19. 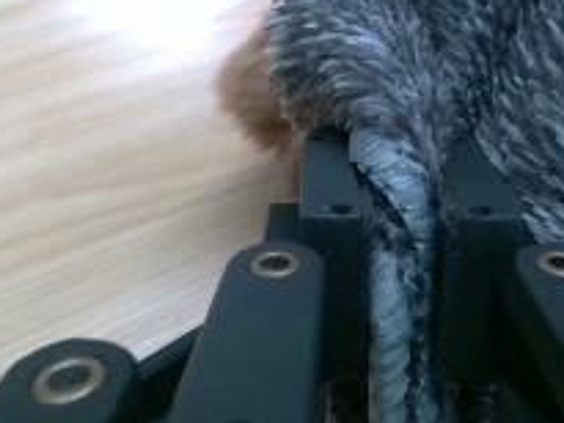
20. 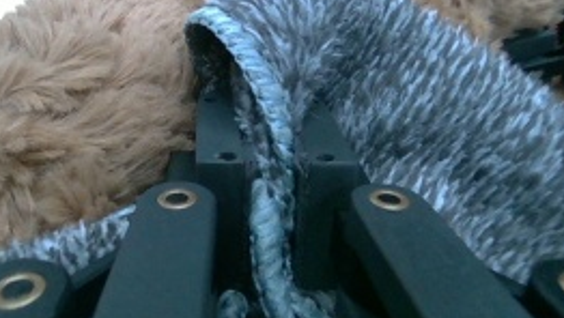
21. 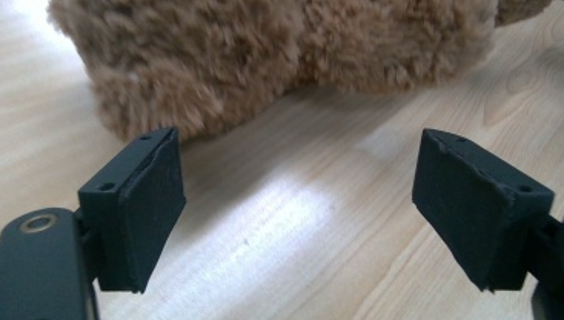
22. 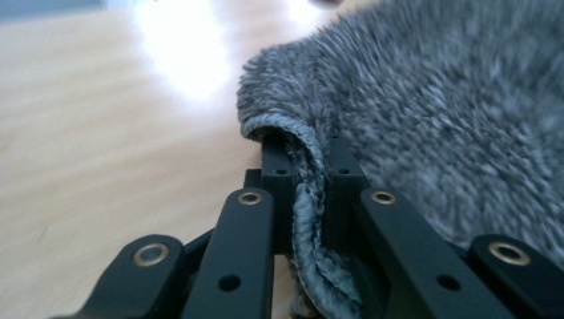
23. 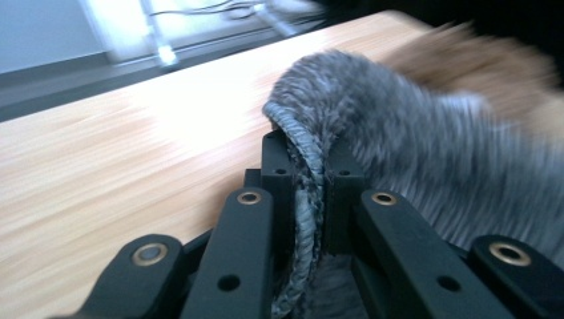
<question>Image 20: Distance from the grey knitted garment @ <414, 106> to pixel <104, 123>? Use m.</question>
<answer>That's roughly 0.081 m.</answer>
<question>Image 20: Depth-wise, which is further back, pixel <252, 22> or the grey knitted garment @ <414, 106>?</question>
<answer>the grey knitted garment @ <414, 106></answer>
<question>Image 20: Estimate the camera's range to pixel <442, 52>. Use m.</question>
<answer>It's 0.133 m away.</answer>
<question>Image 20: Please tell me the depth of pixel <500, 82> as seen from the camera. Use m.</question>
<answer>0.132 m.</answer>
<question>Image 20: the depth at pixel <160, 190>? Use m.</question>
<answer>It's 0.078 m away.</answer>
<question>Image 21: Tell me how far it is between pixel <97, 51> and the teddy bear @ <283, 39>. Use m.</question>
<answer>roughly 0.098 m</answer>
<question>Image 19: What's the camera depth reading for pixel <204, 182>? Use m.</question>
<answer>I'd estimate 0.201 m.</answer>
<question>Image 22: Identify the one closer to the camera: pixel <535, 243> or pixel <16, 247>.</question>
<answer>It looks like pixel <535, 243> is nearer.</answer>
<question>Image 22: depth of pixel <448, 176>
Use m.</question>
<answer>It's roughly 0.151 m from the lens.</answer>
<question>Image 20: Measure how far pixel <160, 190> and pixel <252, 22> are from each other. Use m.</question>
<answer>Best guess: 0.044 m.</answer>
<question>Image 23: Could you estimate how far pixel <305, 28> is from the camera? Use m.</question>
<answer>1.813 m or so.</answer>
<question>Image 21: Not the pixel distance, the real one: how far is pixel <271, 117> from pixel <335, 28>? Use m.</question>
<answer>It comes to 0.073 m.</answer>
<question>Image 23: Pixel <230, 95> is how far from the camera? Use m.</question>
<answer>Somewhere near 0.374 m.</answer>
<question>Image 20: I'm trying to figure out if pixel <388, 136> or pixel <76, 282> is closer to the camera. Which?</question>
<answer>Should be pixel <76, 282>.</answer>
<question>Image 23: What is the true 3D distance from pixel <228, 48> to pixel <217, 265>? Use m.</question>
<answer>Approximately 1.754 m.</answer>
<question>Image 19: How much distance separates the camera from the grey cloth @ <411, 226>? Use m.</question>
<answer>0.089 m or so.</answer>
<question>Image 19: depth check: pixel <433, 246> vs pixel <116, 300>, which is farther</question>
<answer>Pixel <116, 300> sits farther back.</answer>
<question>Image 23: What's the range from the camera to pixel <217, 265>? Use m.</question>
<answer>Depth: 0.055 m.</answer>
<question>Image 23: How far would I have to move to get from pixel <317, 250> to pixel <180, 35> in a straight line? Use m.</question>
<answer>About 1.922 m, straight-line.</answer>
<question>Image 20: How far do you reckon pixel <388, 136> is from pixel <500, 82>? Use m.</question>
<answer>roughly 0.033 m</answer>
